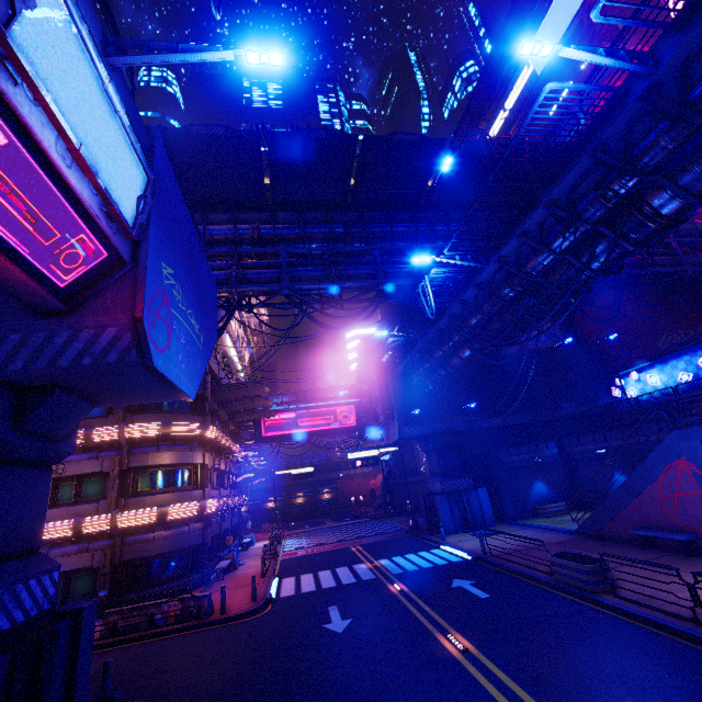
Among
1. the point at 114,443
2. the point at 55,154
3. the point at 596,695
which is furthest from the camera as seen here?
the point at 114,443

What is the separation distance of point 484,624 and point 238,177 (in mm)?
20508

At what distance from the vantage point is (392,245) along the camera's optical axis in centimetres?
1936

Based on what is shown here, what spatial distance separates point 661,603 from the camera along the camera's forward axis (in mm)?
10188

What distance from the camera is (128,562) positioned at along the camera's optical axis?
61.8 feet

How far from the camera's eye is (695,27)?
7.12 meters

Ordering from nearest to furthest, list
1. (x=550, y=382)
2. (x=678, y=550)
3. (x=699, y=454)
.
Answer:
(x=699, y=454)
(x=678, y=550)
(x=550, y=382)

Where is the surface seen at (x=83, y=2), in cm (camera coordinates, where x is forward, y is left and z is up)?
(582, 443, 577)

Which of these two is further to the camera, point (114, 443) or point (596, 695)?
point (114, 443)

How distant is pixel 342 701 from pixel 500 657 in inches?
163

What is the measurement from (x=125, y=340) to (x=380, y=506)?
5412 cm

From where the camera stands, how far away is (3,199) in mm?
4867

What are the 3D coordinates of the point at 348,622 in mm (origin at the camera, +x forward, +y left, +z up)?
(12750, 100, -9861)

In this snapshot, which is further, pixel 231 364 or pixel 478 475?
pixel 231 364

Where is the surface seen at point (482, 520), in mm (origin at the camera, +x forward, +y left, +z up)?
(26016, -9715, -12561)

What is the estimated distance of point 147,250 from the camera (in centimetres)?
753

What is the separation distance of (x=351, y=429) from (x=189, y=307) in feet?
127

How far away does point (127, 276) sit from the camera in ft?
23.9

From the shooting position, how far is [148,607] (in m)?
15.0

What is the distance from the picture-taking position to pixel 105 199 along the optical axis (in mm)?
5910

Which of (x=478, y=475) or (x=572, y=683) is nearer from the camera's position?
(x=572, y=683)

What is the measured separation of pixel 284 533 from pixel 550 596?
36.4 meters

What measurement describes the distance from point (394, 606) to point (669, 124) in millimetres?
17457
